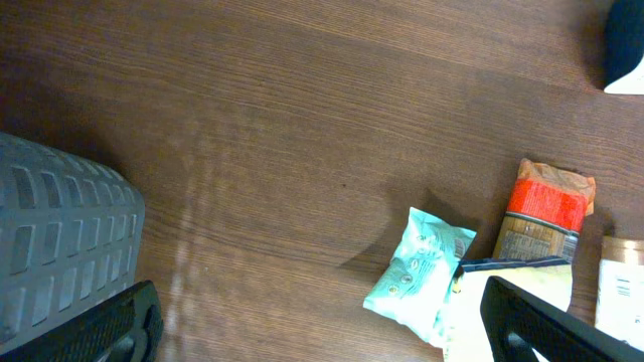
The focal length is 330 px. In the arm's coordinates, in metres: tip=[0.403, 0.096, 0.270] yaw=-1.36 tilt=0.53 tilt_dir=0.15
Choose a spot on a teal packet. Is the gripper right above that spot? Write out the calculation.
Teal packet: pixel (408, 297)
Going straight down, the gripper lands at: (313, 228)
Error right in the image ≈ 0.097 m
Error up in the image ≈ -0.067 m
Image right, in the arm's axes = (cos(yaw), sin(yaw)) = (cos(-1.36), sin(-1.36)) = (0.209, -0.978)
Image up, in the arm's axes = (-sin(yaw), cos(yaw)) = (0.978, 0.209)
Move = error right · image right + error up · image up = 0.097 · (0.209, -0.978) + (-0.067) · (0.978, 0.209) = (-0.045, -0.109) m
Goal = tip + move = (0.403, 0.096) + (-0.045, -0.109) = (0.358, -0.013) m
Length of the move = √((-0.045)² + (-0.109)²) = 0.118 m
Lined up (within 0.02 m)? 0.118 ≥ 0.02, so no
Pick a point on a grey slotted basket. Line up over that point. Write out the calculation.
Grey slotted basket: pixel (72, 207)
Going straight down, the gripper lands at: (313, 228)
Error right in the image ≈ -0.170 m
Error up in the image ≈ 0.024 m
Image right, in the arm's axes = (cos(yaw), sin(yaw)) = (cos(-1.36), sin(-1.36)) = (0.209, -0.978)
Image up, in the arm's axes = (-sin(yaw), cos(yaw)) = (0.978, 0.209)
Move = error right · image right + error up · image up = -0.170 · (0.209, -0.978) + 0.024 · (0.978, 0.209) = (-0.012, 0.171) m
Goal = tip + move = (0.403, 0.096) + (-0.012, 0.171) = (0.391, 0.267) m
Length of the move = √((-0.012)² + 0.171²) = 0.171 m
Lined up before moving (within 0.02 m)? 0.171 ≥ 0.02, so no
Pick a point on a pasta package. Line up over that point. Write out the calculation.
Pasta package: pixel (553, 192)
Going straight down, the gripper lands at: (313, 228)
Error right in the image ≈ 0.263 m
Error up in the image ≈ 0.042 m
Image right, in the arm's axes = (cos(yaw), sin(yaw)) = (cos(-1.36), sin(-1.36)) = (0.209, -0.978)
Image up, in the arm's axes = (-sin(yaw), cos(yaw)) = (0.978, 0.209)
Move = error right · image right + error up · image up = 0.263 · (0.209, -0.978) + 0.042 · (0.978, 0.209) = (0.096, -0.248) m
Goal = tip + move = (0.403, 0.096) + (0.096, -0.248) = (0.499, -0.152) m
Length of the move = √(0.096² + (-0.248)²) = 0.266 m
Lined up before moving (within 0.02 m)? 0.266 ≥ 0.02, so no
